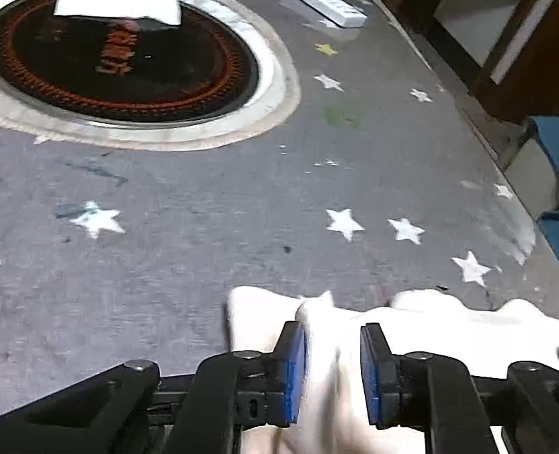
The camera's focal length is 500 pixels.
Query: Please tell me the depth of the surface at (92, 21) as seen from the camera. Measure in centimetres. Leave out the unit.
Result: 37.6
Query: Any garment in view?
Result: Yes
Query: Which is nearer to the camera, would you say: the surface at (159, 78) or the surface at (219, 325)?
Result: surface at (219, 325)
